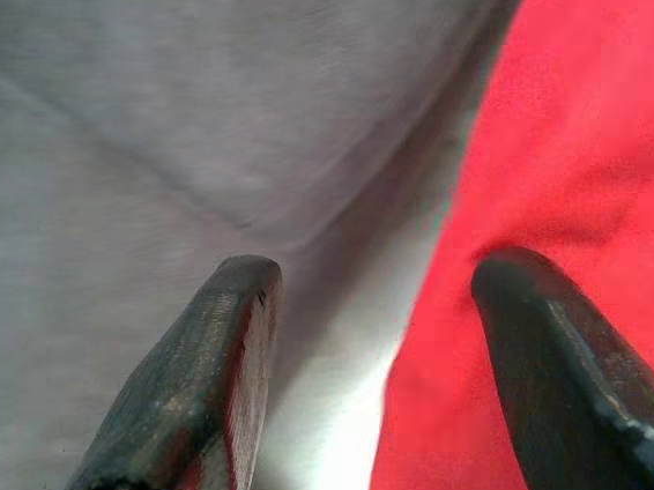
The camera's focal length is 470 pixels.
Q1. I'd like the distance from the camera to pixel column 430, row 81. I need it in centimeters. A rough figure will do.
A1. 37 cm

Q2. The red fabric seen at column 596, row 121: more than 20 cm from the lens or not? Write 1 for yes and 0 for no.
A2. 0

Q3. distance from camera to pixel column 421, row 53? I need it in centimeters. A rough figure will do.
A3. 35 cm

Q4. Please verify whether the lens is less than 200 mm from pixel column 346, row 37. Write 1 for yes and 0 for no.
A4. 0

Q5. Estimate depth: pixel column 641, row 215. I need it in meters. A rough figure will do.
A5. 0.09 m

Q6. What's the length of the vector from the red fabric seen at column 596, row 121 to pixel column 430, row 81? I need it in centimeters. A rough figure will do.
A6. 30 cm

